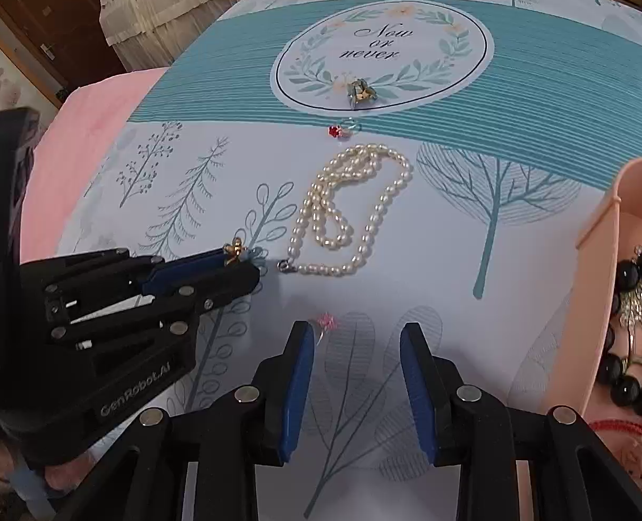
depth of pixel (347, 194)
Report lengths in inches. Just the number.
7.2
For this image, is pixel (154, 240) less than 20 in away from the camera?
yes
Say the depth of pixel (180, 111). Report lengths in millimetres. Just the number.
306
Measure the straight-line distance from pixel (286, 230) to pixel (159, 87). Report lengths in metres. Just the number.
0.352
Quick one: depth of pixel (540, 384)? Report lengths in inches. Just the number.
4.4
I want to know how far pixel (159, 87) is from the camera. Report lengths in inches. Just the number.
14.4
